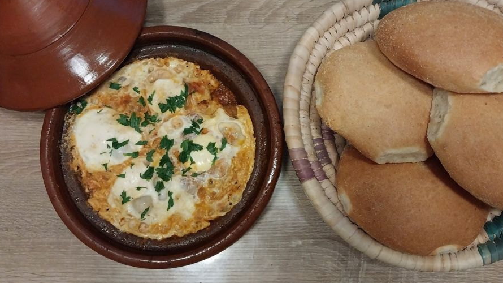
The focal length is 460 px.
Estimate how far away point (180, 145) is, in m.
0.478
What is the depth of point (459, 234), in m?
0.422
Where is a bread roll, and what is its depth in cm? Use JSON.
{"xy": [458, 47], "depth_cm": 39.0}
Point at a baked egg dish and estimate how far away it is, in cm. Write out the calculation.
Pixel: (161, 148)
Edges: (65, 132), (252, 162)
Apparent size = √((252 - 65)² + (162 - 132)²) = 189 px
Actual size ≈ 19.9 cm
Distance from the camera = focal length · actual size / apparent size = 460 · 19.9 / 189 = 48.4 cm
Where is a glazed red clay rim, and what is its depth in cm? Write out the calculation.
Pixel: (222, 237)
Edges: (76, 235), (265, 83)
Apparent size = √((265 - 76)² + (235 - 83)²) = 243 px
Actual size ≈ 24.4 cm
Distance from the camera = focal length · actual size / apparent size = 460 · 24.4 / 243 = 46.2 cm
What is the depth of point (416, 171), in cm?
43.0
